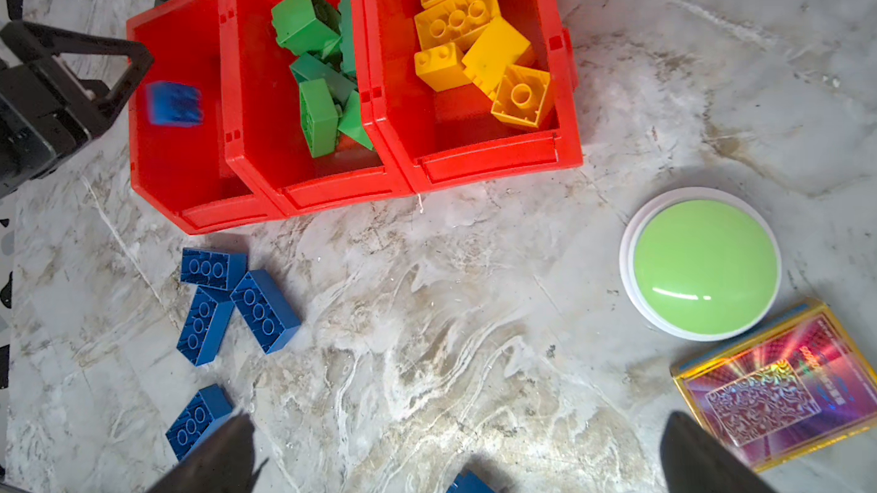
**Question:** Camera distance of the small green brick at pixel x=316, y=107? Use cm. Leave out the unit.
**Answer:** 30.6

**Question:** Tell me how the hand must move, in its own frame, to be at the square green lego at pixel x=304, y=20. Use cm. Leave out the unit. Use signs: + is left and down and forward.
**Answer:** +11.7, -5.9, +29.1

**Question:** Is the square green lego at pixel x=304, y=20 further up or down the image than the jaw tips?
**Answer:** up

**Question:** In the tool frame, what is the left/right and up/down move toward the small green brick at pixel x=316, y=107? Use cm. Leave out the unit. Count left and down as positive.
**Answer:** +10.1, -0.7

